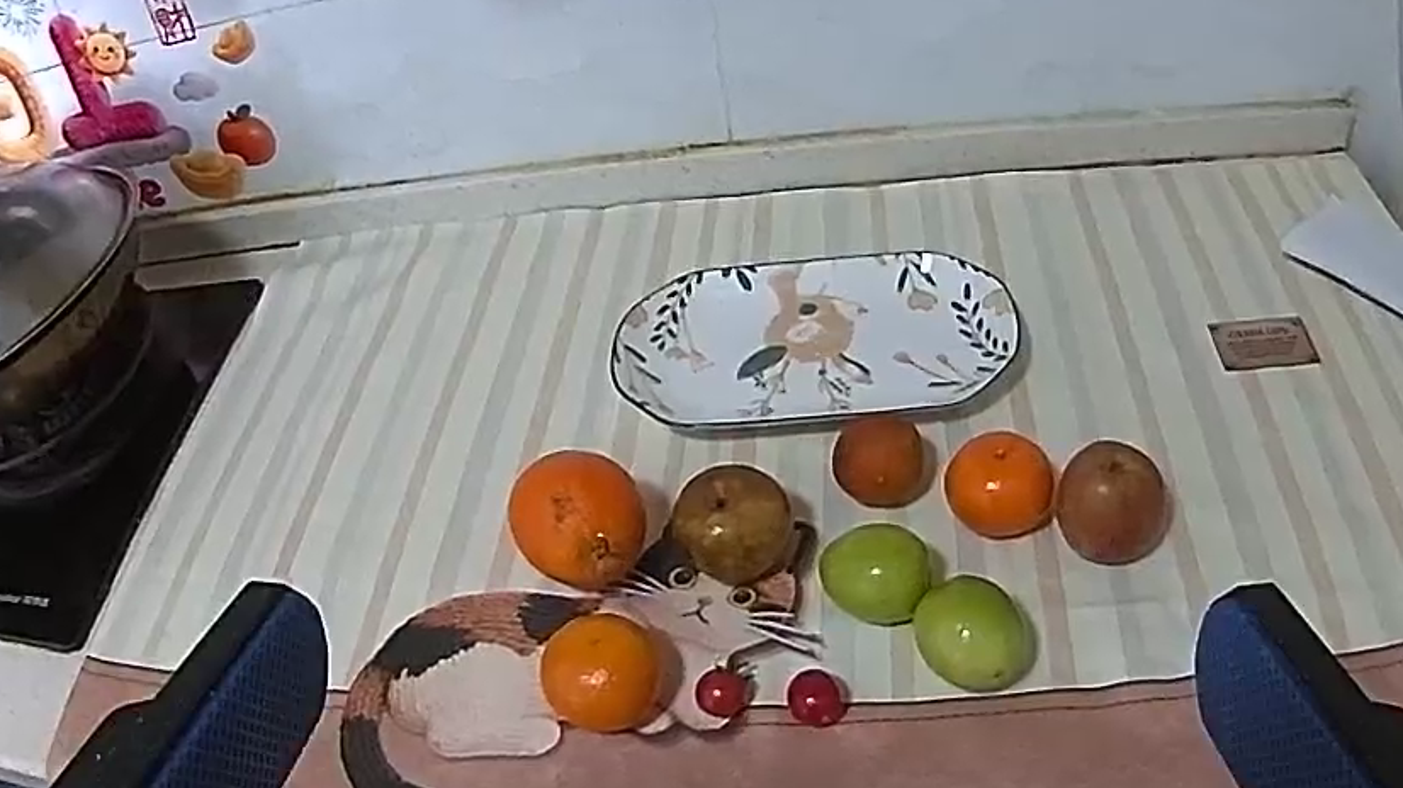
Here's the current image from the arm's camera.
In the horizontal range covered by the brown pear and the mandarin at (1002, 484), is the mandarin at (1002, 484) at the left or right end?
Right
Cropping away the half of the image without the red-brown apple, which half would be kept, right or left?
Right
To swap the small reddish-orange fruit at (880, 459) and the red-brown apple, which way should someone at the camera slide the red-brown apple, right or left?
Left
